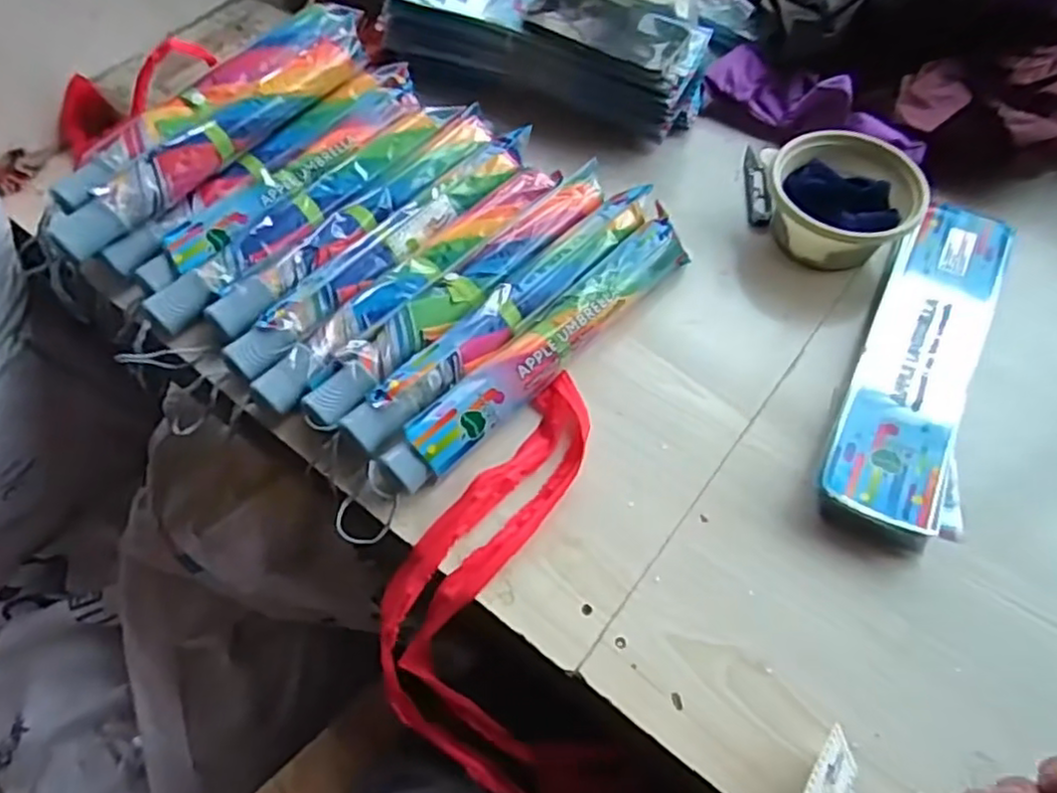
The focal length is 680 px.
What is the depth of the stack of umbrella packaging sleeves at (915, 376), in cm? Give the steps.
Endpoints: (945, 202), (885, 538)
Actual span ≈ 28.9 cm
Apparent span = √((945 − 885)² + (538 − 202)²) = 341 px
Depth = focal length × actual span ÷ apparent span = 680 × 28.9 ÷ 341 = 57.6 cm
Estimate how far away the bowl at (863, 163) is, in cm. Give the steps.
Endpoints: (767, 189), (930, 189)
Actual span ≈ 15.4 cm
Apparent span = 930 − 767 = 163 px
Depth = focal length × actual span ÷ apparent span = 680 × 15.4 ÷ 163 = 64.2 cm
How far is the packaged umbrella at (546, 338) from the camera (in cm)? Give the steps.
Endpoints: (380, 491), (677, 234)
Actual span ≈ 33.3 cm
Apparent span = √((677 − 380)² + (491 − 234)²) = 393 px
Depth = focal length × actual span ÷ apparent span = 680 × 33.3 ÷ 393 = 57.6 cm
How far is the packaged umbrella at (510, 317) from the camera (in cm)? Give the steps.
Endpoints: (354, 441), (637, 186)
Actual span ≈ 33.0 cm
Apparent span = √((637 − 354)² + (441 − 186)²) = 381 px
Depth = focal length × actual span ÷ apparent span = 680 × 33.0 ÷ 381 = 58.9 cm
